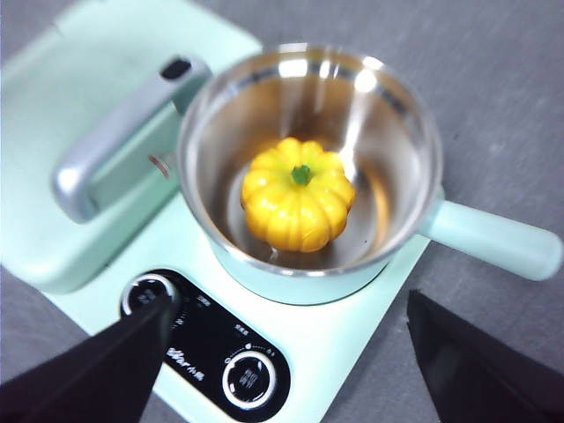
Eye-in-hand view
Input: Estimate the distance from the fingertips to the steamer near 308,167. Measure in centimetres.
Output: 15.0 cm
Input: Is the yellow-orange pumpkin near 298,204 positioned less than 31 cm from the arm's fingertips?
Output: yep
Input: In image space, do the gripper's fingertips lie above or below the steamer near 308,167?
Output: below
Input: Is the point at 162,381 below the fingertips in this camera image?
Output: yep
